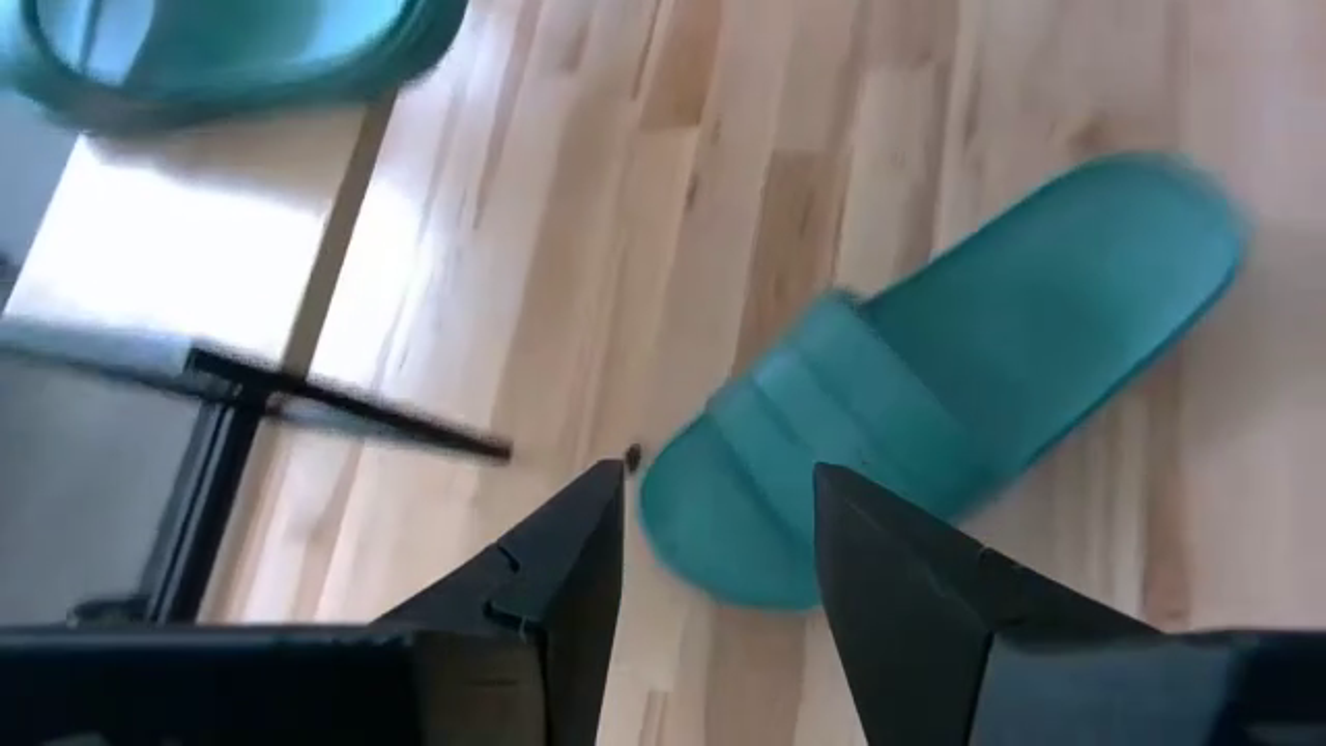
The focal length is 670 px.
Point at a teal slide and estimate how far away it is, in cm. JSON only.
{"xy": [983, 371], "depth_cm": 28.3}
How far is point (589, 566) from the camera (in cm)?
7.4
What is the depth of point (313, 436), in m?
0.431
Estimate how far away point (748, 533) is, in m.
0.285
